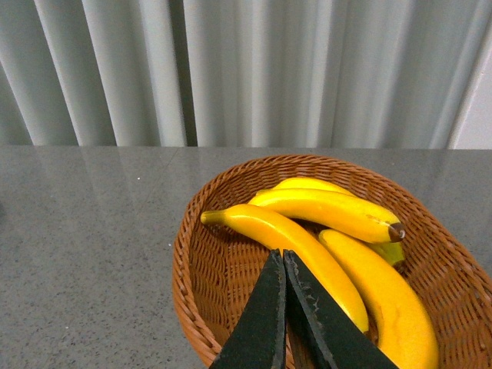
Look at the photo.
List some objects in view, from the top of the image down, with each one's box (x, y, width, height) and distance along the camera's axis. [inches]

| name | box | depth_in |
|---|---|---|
| white curtain | [0, 0, 492, 148] | 22.3 |
| brown wicker basket | [173, 155, 319, 214] | 12.1 |
| yellow banana | [272, 177, 82, 19] | 15.7 |
| yellow banana | [249, 188, 155, 55] | 11.3 |
| yellow banana | [201, 204, 167, 128] | 12.5 |
| yellow banana | [319, 230, 120, 139] | 8.5 |
| yellow banana | [366, 242, 39, 26] | 12.0 |

